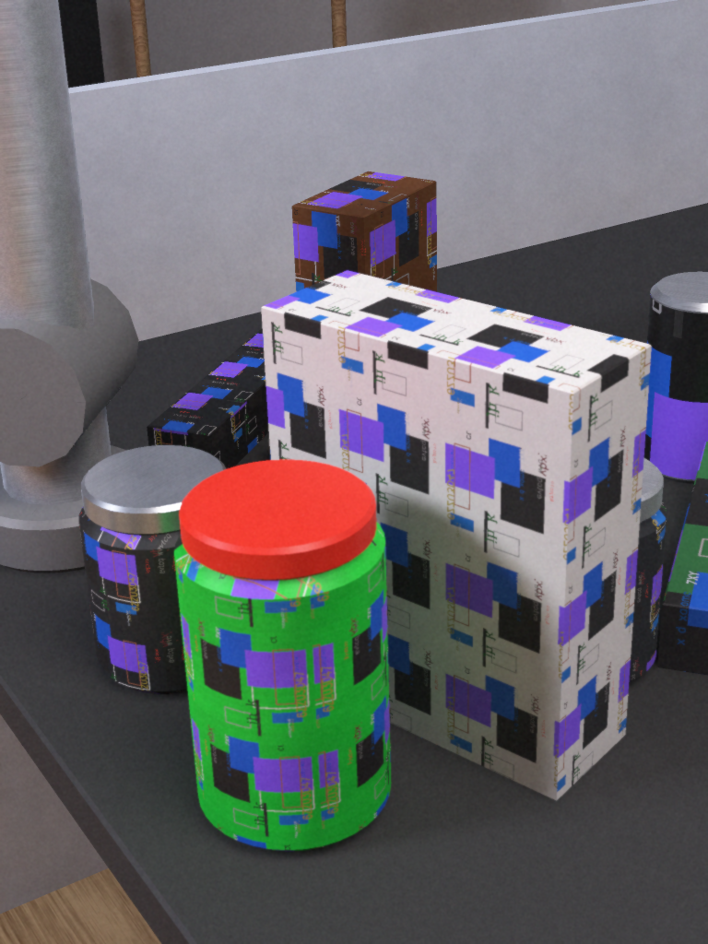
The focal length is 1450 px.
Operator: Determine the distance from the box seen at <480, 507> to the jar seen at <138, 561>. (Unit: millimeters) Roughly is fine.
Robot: The distance of the box seen at <480, 507> from the jar seen at <138, 561> is about 179 mm.
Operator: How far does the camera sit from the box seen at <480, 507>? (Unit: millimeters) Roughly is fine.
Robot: The box seen at <480, 507> appears at a camera distance of 621 mm.
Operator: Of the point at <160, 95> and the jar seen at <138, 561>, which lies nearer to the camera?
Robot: Of the point at <160, 95> and the jar seen at <138, 561>, the camera is closer to the jar seen at <138, 561>.
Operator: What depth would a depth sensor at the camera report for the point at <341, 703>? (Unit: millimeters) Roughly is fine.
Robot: Judging by eye, the point at <341, 703> is 601 mm from the camera.
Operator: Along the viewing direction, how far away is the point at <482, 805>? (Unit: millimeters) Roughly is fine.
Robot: The camera is separated from the point at <482, 805> by 658 mm.
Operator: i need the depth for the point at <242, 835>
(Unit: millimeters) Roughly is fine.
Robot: The point at <242, 835> has a depth from the camera of 630 mm.
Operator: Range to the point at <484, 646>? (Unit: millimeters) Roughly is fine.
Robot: The point at <484, 646> sits 651 mm from the camera.
